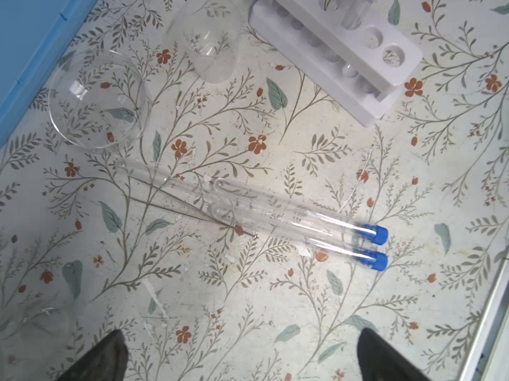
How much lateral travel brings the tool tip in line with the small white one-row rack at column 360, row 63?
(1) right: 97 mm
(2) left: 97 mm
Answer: 1
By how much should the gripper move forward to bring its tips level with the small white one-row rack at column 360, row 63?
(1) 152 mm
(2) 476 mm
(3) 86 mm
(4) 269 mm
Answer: 1
